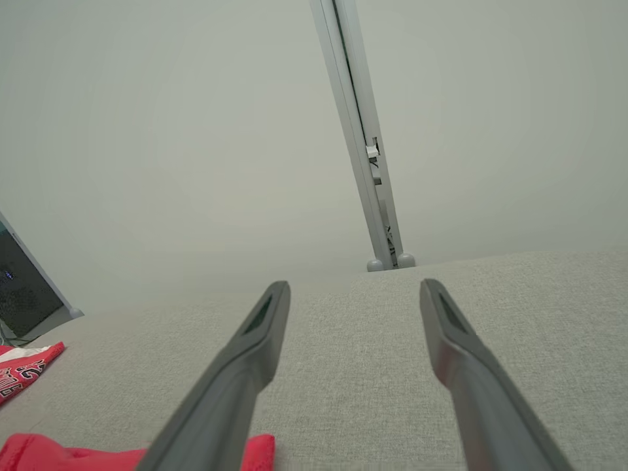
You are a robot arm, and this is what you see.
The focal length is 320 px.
Tell me how far into the scene the spot at (297, 35) sits, measured from the camera.
I'd say 582mm.
Tell me how far into the scene the spot at (331, 182) sits, measured from the camera.
I'd say 687mm.
Tell me how far into the scene the spot at (99, 165) sits, measured from the camera.
I'd say 808mm.
Tell me how far into the scene the spot at (24, 29) sits, measured from the camera.
I'd say 697mm.
Tell me how far into the scene the spot at (355, 100) sits, measured from the camera.
I'd say 616mm.
Tell me how far into the scene the spot at (365, 152) sits, measured from the camera.
I'd say 652mm.
